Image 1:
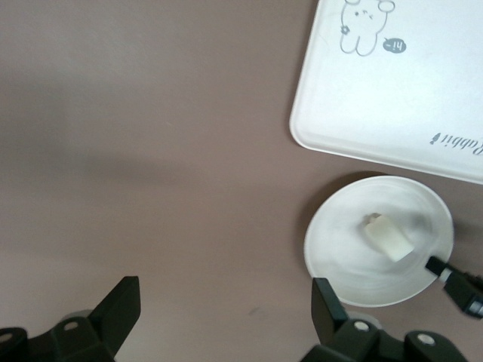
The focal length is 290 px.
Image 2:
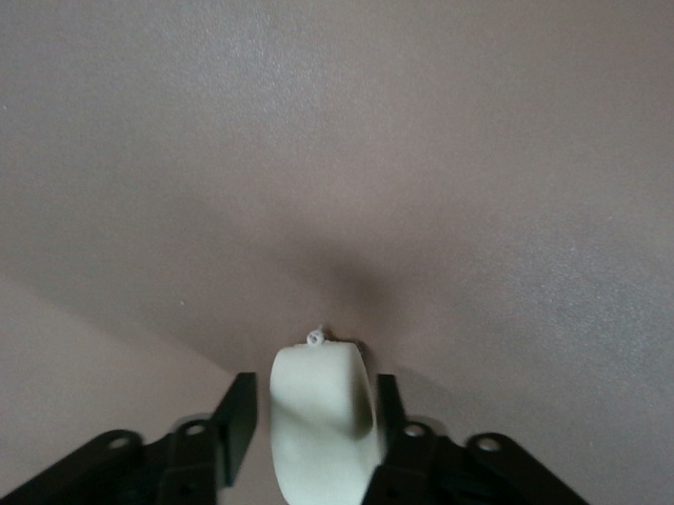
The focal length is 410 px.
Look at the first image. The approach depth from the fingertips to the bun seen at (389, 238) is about 0.228 m.
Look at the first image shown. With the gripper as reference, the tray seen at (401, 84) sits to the right.
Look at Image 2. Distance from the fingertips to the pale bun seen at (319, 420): 0.019 m.
